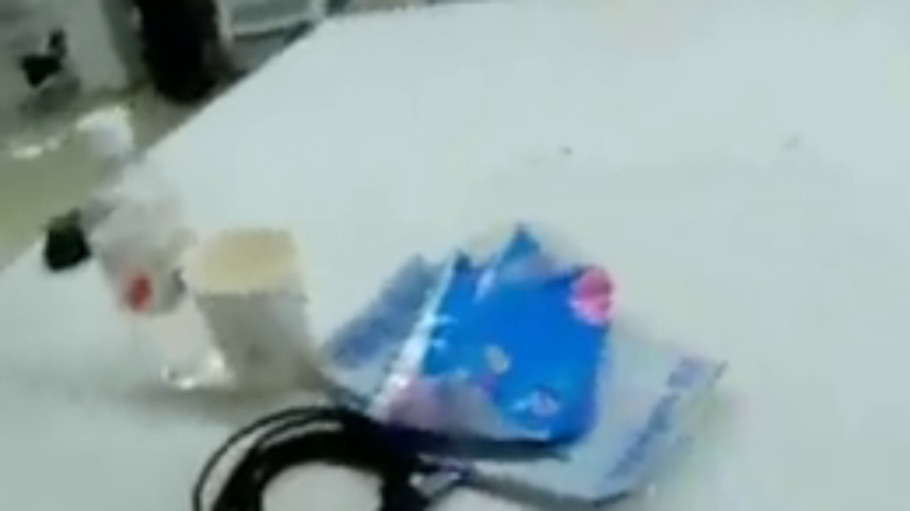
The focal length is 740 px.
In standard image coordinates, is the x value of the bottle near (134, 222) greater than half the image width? No.
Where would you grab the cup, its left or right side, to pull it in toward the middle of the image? Right.
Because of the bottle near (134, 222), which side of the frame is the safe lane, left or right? Right.
